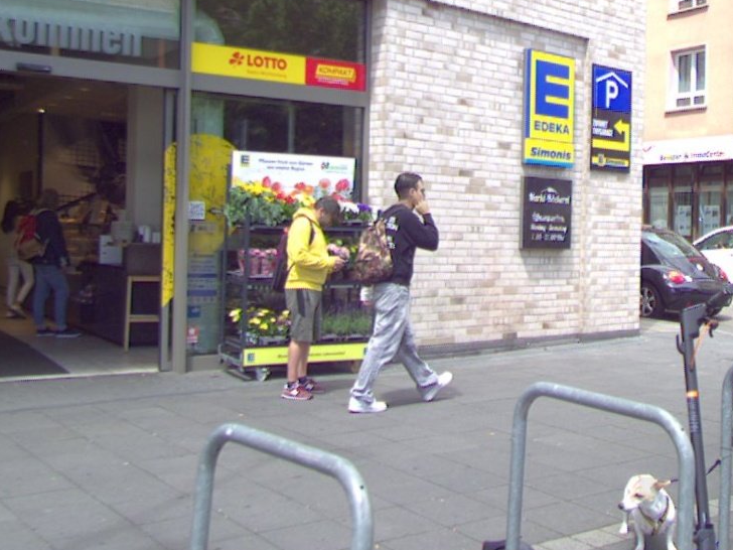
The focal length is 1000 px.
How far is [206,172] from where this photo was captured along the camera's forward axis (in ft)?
31.4

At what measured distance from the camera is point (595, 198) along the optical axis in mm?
12038

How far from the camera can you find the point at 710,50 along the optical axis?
1052 inches

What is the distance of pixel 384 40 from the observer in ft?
32.8

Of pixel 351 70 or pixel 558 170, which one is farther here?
pixel 558 170

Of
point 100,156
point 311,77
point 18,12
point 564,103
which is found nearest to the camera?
point 18,12

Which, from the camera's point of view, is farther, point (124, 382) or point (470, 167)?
point (470, 167)

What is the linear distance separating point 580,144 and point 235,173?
460 centimetres

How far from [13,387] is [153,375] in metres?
1.18

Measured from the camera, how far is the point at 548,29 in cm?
1141

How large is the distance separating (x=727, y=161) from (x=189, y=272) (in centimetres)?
2123

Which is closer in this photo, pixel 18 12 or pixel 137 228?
pixel 18 12

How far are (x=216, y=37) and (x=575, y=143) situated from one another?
4.32 m

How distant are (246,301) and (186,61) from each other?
2175 millimetres

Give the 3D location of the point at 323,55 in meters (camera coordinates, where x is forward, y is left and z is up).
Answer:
(9.95, 0.40, 2.09)

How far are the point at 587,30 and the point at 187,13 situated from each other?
4992 millimetres

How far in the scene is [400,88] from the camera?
10.1m

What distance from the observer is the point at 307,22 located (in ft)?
39.4

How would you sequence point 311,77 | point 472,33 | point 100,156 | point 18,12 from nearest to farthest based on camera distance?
point 18,12 < point 311,77 < point 472,33 < point 100,156

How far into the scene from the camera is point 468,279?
35.5 feet

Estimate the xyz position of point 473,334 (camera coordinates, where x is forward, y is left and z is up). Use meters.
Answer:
(10.91, -1.19, -0.63)

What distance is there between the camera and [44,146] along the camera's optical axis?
16.6 m

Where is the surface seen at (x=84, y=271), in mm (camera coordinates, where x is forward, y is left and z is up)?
(12819, 3457, 54)
